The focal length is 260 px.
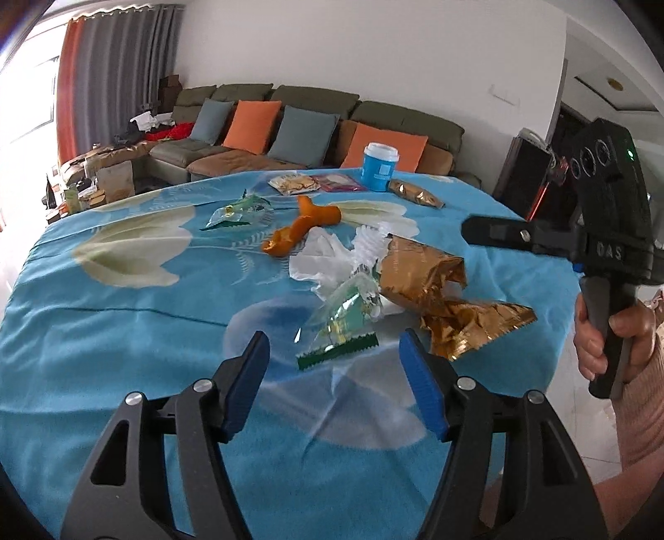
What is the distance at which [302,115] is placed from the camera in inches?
57.36

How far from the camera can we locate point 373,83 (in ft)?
4.714

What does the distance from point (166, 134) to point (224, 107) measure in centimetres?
70.0

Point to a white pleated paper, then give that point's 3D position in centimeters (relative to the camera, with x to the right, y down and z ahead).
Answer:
[369, 245], at (2.8, -1.8, 19.5)

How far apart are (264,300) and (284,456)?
0.099 metres

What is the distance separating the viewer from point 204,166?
1359 millimetres

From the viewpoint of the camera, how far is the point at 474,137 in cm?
129.7

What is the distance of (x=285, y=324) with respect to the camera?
0.500ft

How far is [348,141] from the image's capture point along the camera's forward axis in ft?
4.766

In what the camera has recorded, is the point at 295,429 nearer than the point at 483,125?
Yes

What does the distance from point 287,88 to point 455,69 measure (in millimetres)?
1257

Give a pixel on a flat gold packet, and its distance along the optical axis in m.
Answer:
(415, 193), 0.395 m

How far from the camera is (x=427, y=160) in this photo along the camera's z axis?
1.335 m

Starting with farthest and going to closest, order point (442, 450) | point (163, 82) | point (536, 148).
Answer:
point (163, 82), point (536, 148), point (442, 450)

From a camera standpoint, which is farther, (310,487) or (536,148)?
(536,148)

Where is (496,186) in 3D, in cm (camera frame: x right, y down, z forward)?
(101.9, -51.6, 131.0)

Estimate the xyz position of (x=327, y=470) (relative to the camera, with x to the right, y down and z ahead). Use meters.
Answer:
(-0.003, 0.092, 0.089)

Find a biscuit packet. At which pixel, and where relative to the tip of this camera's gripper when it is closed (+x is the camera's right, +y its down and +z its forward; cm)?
(292,183), offset (-5.6, -15.2, 20.6)

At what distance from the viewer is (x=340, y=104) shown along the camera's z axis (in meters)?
1.499

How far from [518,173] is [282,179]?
4.874ft

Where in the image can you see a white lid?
(381, 150)

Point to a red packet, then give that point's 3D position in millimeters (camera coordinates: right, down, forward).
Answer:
[338, 183], at (7, -133, 385)

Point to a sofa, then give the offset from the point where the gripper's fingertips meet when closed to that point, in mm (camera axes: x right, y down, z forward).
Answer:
(315,99), offset (-135, -1252, 1422)
